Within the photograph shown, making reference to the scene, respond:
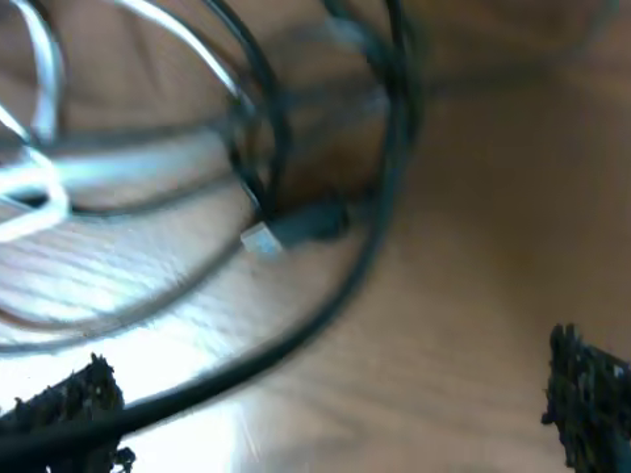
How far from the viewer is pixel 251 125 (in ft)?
0.555

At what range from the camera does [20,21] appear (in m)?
0.155

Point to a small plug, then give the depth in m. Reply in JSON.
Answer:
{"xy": [297, 230], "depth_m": 0.175}

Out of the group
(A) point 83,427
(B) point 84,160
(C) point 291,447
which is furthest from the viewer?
(C) point 291,447

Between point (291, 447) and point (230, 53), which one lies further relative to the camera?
point (291, 447)

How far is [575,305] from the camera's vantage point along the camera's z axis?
7.77 inches

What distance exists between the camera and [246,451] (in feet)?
0.609

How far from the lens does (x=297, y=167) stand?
0.173 m

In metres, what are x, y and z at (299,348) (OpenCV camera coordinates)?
(-0.007, 0.048, 0.183)

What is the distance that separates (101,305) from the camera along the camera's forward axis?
17.0 cm

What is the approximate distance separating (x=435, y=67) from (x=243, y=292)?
12.3cm

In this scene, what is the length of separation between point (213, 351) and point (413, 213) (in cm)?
10.2

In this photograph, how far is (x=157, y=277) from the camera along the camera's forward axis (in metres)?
0.172

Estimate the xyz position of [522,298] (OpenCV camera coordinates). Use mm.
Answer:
(95, 29, 193)

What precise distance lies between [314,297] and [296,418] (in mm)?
55

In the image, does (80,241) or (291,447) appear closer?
(80,241)

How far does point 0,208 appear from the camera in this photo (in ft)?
0.530

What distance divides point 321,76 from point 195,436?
0.159 meters
